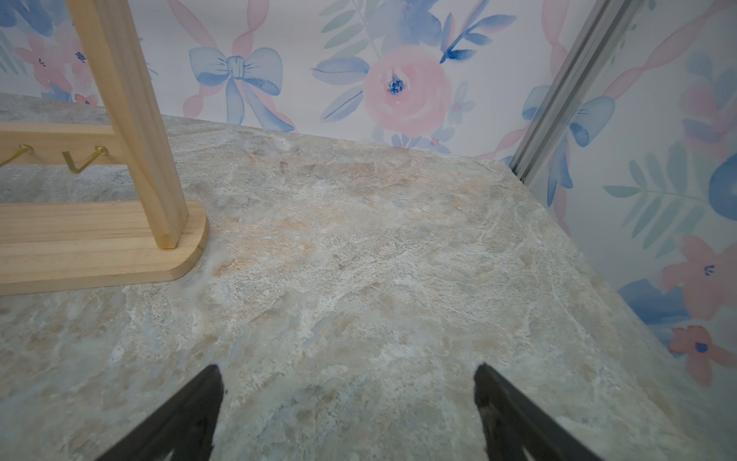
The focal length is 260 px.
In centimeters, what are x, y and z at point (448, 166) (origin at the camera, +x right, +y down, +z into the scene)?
(15.9, -10.0, 42.7)

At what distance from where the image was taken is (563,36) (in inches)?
14.21

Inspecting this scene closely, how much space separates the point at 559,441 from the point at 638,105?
1.351 ft

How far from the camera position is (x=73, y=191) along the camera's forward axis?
26.9 cm

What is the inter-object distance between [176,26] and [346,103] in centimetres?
26.6

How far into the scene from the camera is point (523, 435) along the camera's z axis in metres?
0.07

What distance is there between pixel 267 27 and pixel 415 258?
14.70 inches

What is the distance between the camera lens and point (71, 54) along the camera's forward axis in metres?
0.40

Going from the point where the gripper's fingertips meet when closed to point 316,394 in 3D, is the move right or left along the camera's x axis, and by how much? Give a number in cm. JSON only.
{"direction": "left", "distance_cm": 2.4}

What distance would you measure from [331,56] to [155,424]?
0.44 meters

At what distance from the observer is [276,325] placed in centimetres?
19.4

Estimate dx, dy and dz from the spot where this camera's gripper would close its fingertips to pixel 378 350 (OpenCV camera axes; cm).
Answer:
(1.8, 3.2, 9.4)

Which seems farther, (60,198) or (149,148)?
(60,198)

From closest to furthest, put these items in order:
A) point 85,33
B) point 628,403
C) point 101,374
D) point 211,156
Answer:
1. point 85,33
2. point 101,374
3. point 628,403
4. point 211,156

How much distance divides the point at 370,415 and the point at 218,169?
0.31m

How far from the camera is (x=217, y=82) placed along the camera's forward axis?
1.380 feet

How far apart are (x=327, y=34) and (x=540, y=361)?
443 millimetres

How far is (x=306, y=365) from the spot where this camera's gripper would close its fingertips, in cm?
9.4

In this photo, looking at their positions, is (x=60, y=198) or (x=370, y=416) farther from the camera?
(x=60, y=198)

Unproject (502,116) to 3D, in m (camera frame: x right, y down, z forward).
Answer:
(0.251, -0.177, 0.429)

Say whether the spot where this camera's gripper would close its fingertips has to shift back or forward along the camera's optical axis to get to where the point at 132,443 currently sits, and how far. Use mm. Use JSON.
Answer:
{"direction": "back", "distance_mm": 33}

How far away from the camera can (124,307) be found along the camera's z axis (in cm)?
18.9

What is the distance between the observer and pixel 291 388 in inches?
6.50

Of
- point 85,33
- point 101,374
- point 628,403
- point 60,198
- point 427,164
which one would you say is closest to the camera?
point 85,33

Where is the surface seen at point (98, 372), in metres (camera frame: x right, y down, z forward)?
(-0.155, 0.081, 0.158)

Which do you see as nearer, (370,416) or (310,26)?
(370,416)

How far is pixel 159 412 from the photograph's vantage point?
0.236 feet
